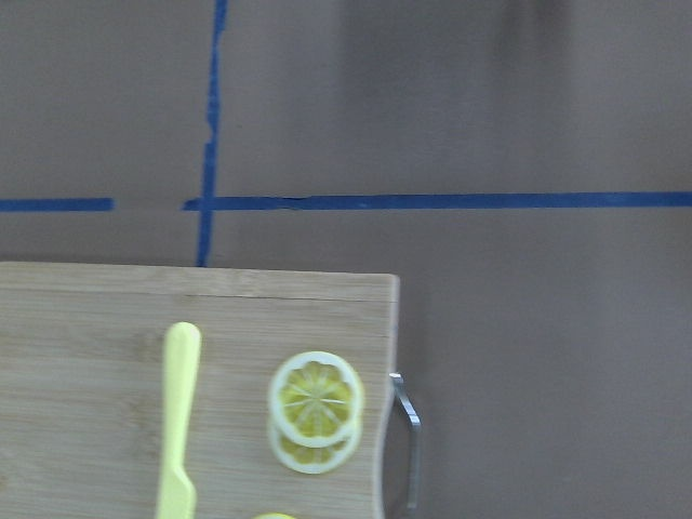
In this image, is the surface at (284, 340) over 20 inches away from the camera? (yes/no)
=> No.
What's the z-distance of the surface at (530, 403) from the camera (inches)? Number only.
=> 13.0
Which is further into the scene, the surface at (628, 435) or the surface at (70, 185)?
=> surface at (70, 185)
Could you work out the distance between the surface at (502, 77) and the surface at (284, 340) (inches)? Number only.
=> 9.3
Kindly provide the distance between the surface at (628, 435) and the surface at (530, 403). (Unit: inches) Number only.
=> 2.5
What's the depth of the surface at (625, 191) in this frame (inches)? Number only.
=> 13.2
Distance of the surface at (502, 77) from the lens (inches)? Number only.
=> 13.8
